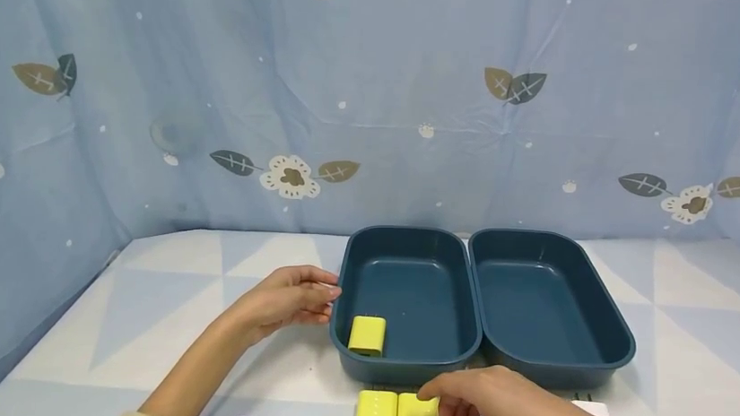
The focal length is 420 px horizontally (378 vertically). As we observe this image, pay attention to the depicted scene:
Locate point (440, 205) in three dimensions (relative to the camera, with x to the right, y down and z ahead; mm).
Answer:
(112, -5, 672)

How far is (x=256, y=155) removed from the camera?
63.4 centimetres

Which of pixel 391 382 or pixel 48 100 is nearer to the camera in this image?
pixel 391 382

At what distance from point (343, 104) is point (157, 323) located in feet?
1.249

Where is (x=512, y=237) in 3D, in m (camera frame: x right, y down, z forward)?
(0.223, 0.051, 0.655)

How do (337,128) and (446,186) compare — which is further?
(446,186)

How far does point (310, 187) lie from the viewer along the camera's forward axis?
66.7 cm

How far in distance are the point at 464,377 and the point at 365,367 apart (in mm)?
139

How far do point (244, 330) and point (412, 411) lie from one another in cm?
18.4

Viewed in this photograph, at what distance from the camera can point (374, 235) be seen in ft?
2.074

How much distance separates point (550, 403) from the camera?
32.2 cm

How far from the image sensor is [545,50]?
50.0cm

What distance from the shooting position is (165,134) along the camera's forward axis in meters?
0.643

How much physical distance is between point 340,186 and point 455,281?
9.19 inches

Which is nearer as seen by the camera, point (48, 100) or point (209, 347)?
point (209, 347)

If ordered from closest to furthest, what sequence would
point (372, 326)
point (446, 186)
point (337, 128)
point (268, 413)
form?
point (268, 413) < point (372, 326) < point (337, 128) < point (446, 186)

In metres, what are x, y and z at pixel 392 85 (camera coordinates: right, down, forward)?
(0.029, -0.176, 0.536)

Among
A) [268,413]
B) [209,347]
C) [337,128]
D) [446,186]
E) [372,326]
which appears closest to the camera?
[209,347]

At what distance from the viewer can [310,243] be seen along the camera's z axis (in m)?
0.698

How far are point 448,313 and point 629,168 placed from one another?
354 mm

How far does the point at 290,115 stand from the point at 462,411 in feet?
1.430

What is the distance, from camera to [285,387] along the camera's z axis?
1.584ft

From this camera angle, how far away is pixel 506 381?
340 millimetres
